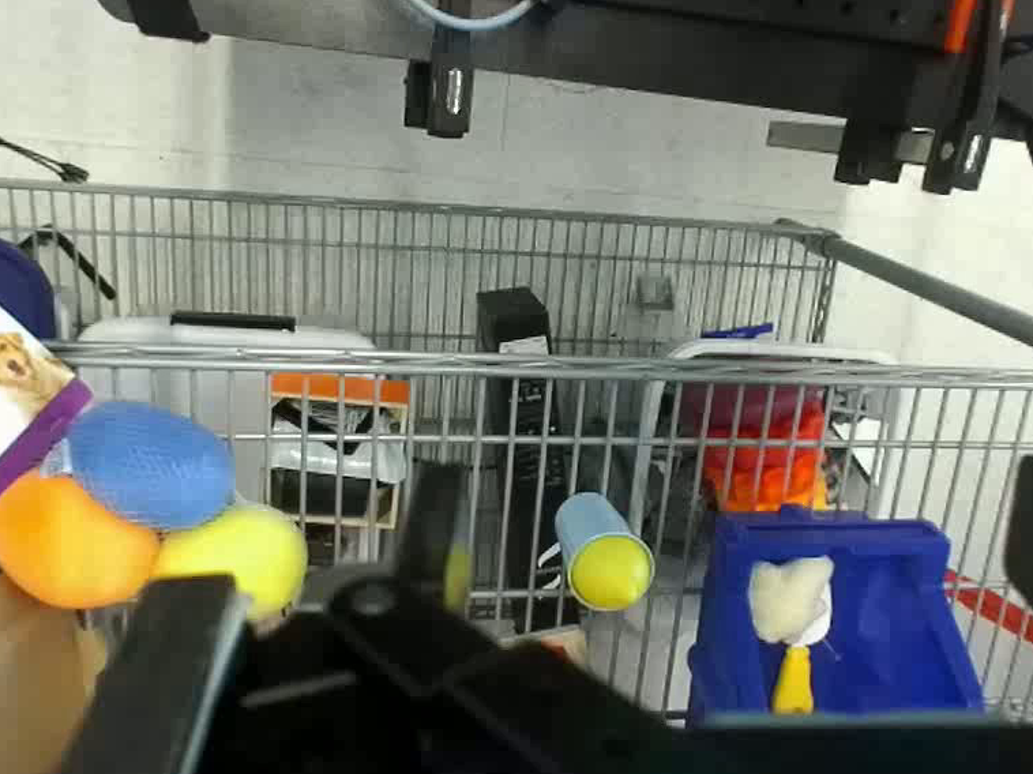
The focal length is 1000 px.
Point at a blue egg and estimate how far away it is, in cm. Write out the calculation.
Position in the image: (154, 468)
Edge pixels: (67, 439), (233, 492)
Size in the image = √((233 - 67)² + (492 - 439)²) = 174 px
True size ≈ 8.5 cm
Depth = focal length × true size / size in the image = 1000 × 8.5 / 174 = 48.9 cm
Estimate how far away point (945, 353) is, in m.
1.47
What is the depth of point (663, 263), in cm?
130.3
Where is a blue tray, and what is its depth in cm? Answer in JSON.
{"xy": [893, 665], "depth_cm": 62.4}
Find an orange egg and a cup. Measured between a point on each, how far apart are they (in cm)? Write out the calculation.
Orange egg: pixel (75, 552), depth ≈ 50.3 cm
Cup: pixel (608, 559), depth ≈ 54.8 cm
Difference in the image plane ≈ 27.0 cm
Depth difference = 54.8 - 50.3 = 4.5 cm
Total distance = √(difference in the image plane² + depth difference²) = √(27.0² + 4.5²) = 27.4 cm
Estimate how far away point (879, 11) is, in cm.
51.9
